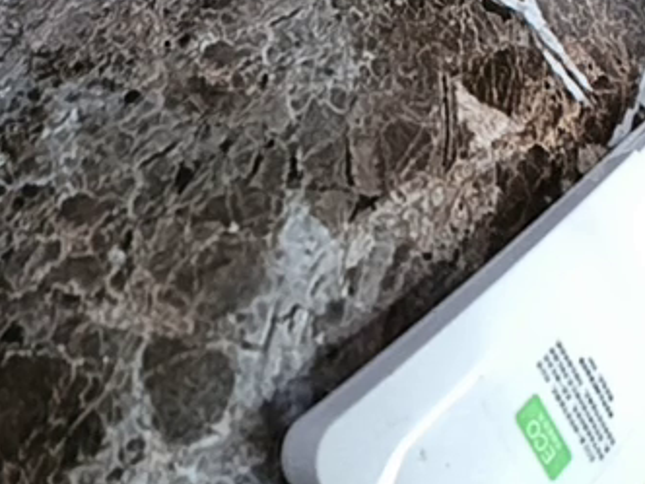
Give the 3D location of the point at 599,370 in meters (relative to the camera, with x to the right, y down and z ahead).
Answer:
(0.052, 0.022, 0.116)

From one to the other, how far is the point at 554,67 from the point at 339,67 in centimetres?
6.1

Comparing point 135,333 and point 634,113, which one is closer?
point 135,333

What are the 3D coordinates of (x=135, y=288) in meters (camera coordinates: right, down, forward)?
(-0.030, 0.007, 0.104)

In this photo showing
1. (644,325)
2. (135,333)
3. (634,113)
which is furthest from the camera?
(634,113)

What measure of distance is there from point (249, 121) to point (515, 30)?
0.076 m

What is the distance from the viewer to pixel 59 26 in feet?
0.361

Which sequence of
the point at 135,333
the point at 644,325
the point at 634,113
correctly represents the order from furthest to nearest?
1. the point at 634,113
2. the point at 644,325
3. the point at 135,333

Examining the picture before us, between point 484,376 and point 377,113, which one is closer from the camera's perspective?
point 484,376

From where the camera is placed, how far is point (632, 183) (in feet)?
0.435

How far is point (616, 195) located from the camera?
130 mm

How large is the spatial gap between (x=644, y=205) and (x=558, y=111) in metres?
0.033

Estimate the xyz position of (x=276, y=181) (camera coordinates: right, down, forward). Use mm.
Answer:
(-8, -11, 119)

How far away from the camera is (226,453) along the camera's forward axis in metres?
0.103

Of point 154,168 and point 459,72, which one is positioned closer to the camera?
point 154,168

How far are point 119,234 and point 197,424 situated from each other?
0.034 meters

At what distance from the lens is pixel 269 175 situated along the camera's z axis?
0.388ft

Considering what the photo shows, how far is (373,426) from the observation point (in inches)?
3.79

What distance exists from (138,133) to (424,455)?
0.071 meters

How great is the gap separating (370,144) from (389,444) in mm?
58

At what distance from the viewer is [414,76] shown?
137 millimetres

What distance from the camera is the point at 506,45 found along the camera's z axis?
151 mm

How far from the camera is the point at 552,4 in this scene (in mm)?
163
